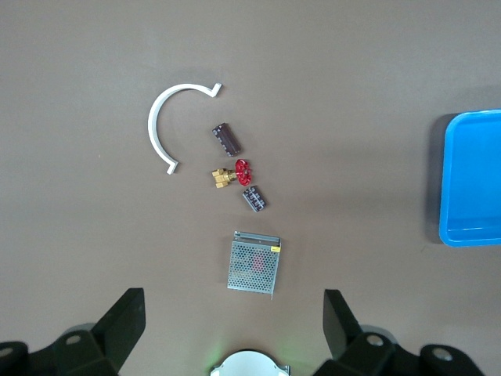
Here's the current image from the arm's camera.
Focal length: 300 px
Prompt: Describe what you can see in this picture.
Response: Several items lie on a plain surface: a white curved piece, two small dark cylinders, a brass fitting with a red handle, and a perforated metal box with a yellow label. A blue plastic container is partly visible at the right edge. Two black gripper fingers reach in from the bottom corners, with a rounded white object between them.

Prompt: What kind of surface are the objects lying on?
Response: A plain grey-brown surface

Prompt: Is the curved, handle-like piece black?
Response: No, the curved piece is white.

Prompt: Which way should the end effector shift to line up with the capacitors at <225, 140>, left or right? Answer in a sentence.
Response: Measured against the claw, the capacitors at <225, 140> lie left.

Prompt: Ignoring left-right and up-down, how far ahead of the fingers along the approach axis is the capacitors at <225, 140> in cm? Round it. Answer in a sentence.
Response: Moving straight along its axis, the tool tip reaches the level of the capacitors at <225, 140> after 43 cm.

